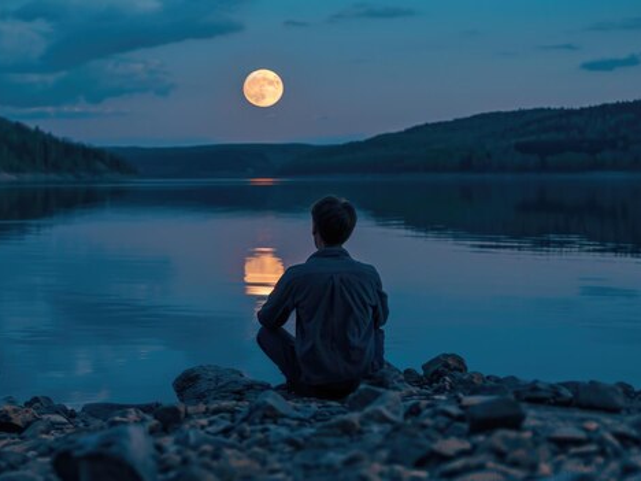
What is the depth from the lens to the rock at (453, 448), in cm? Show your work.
Edge pixels: (432, 451), (470, 443)
Actual size parallel to the image plane ≈ 22.3 cm
Size in the image = √((470 - 432)² + (451 - 443)²) = 39 px
Focal length ≈ 990 px
Distance = focal length · actual size / size in the image = 990 · 22.3 / 39 = 566.1 cm
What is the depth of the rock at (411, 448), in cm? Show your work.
Edge pixels: (386, 444), (432, 444)
Actual size parallel to the image plane ≈ 26.6 cm
Size in the image = 432 - 386 = 46 px
Distance = focal length · actual size / size in the image = 990 · 26.6 / 46 = 572.5 cm
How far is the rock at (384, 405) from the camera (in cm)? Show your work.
Edge pixels: (361, 412), (403, 411)
Actual size parallel to the image plane ≈ 28.7 cm
Size in the image = √((403 - 361)² + (412 - 411)²) = 42 px
Distance = focal length · actual size / size in the image = 990 · 28.7 / 42 = 676.5 cm
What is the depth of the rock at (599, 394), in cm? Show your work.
Edge pixels: (573, 393), (625, 400)
Actual size parallel to the image plane ≈ 38.2 cm
Size in the image = √((625 - 573)² + (400 - 393)²) = 52 px
Distance = focal length · actual size / size in the image = 990 · 38.2 / 52 = 727.3 cm
